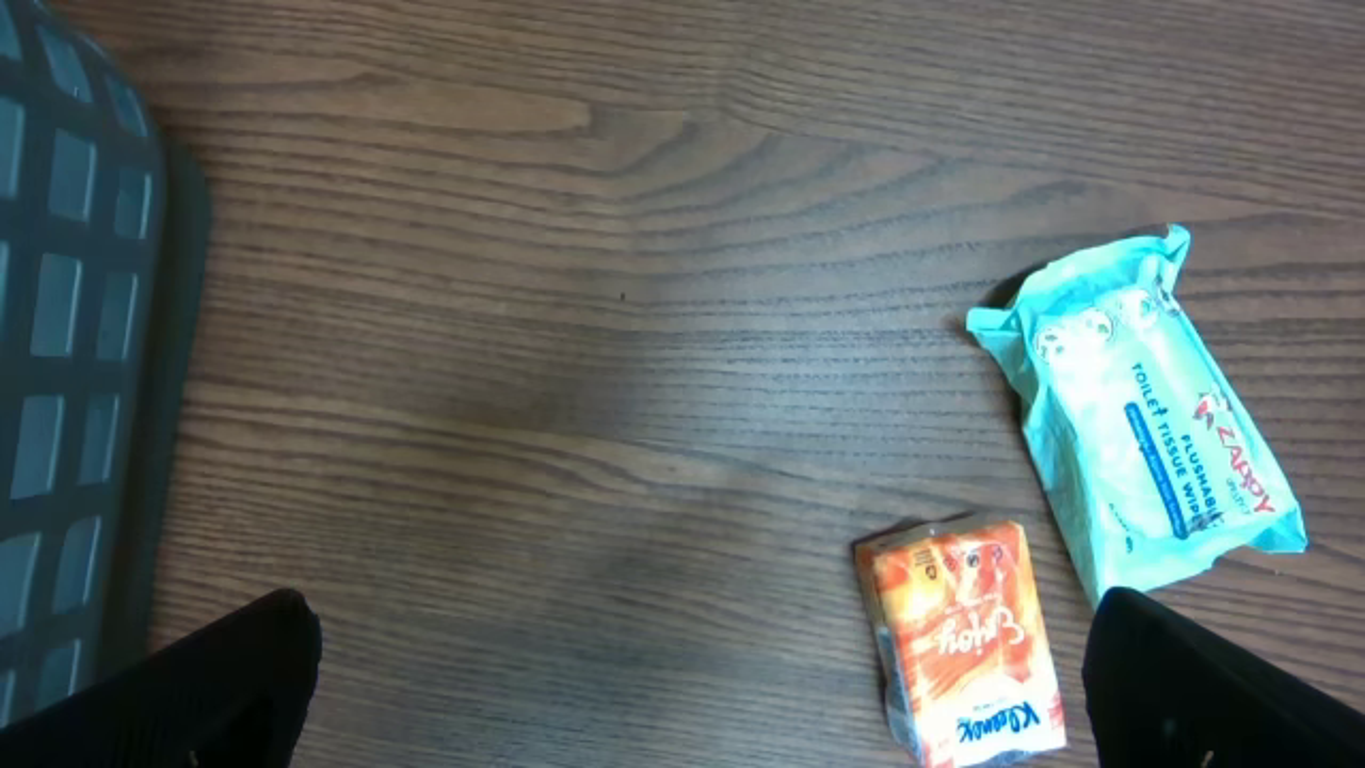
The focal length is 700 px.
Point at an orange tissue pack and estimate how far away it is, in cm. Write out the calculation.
Pixel: (965, 643)
Edge pixels: (879, 660), (1043, 627)
Size in pixels = sqrt((1043 - 879)^2 + (660 - 627)^2) = 167 px
Actual size: about 5.3 cm
Distance = focal length * actual size / size in pixels = 700 * 5.3 / 167 = 22.2 cm
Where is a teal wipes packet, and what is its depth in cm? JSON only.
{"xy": [1142, 417], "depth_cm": 22.6}
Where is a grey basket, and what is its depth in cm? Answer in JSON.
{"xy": [75, 363], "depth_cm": 18.6}
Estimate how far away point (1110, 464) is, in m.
0.226
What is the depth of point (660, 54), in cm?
25.6
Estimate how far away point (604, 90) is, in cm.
25.5
